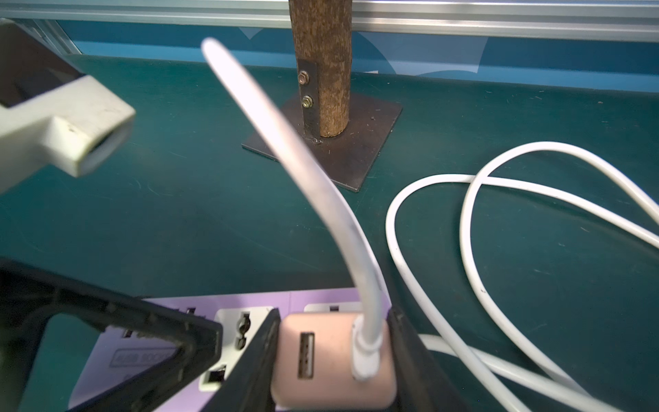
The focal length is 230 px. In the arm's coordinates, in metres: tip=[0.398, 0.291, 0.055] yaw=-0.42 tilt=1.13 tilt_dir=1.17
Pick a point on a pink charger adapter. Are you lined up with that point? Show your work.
Pink charger adapter: pixel (331, 356)
Where the gripper would land if it went straight down: (342, 345)
Error right in the image ≈ -0.004 m
Error up in the image ≈ -0.011 m
Image right, in the arm's axes = (cos(yaw), sin(yaw)) = (cos(-0.42), sin(-0.42)) = (0.913, -0.408)
Image up, in the arm's axes = (-sin(yaw), cos(yaw)) = (0.408, 0.913)
Move = error right × image right + error up × image up = -0.004 × (0.913, -0.408) + (-0.011) × (0.408, 0.913) = (-0.008, -0.008) m
Target = tip + move = (0.398, 0.291) + (-0.008, -0.008) = (0.390, 0.283) m
Distance to move = √((-0.008)² + (-0.008)²) = 0.011 m
Lined up (within 0.02 m)? 0.011 < 0.02, so yes
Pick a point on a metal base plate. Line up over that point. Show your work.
Metal base plate: pixel (349, 149)
Where the gripper would land if it went straight down: (342, 345)
Error right in the image ≈ 0.010 m
Error up in the image ≈ 0.156 m
Image right, in the arm's axes = (cos(yaw), sin(yaw)) = (cos(-0.42), sin(-0.42)) = (0.913, -0.408)
Image up, in the arm's axes = (-sin(yaw), cos(yaw)) = (0.408, 0.913)
Move = error right × image right + error up × image up = 0.010 × (0.913, -0.408) + 0.156 × (0.408, 0.913) = (0.073, 0.138) m
Target = tip + move = (0.398, 0.291) + (0.073, 0.138) = (0.471, 0.429) m
Distance to move = √(0.073² + 0.138²) = 0.156 m
Lined up before the move (within 0.02 m)? 0.156 ≥ 0.02, so no
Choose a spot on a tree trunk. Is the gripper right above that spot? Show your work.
Tree trunk: pixel (328, 71)
Where the gripper would land if it went straight down: (342, 345)
Error right in the image ≈ -0.007 m
Error up in the image ≈ 0.191 m
Image right, in the arm's axes = (cos(yaw), sin(yaw)) = (cos(-0.42), sin(-0.42)) = (0.913, -0.408)
Image up, in the arm's axes = (-sin(yaw), cos(yaw)) = (0.408, 0.913)
Move = error right × image right + error up × image up = -0.007 × (0.913, -0.408) + 0.191 × (0.408, 0.913) = (0.072, 0.177) m
Target = tip + move = (0.398, 0.291) + (0.072, 0.177) = (0.470, 0.468) m
Distance to move = √(0.072² + 0.177²) = 0.191 m
Lined up (within 0.02 m)? 0.191 ≥ 0.02, so no
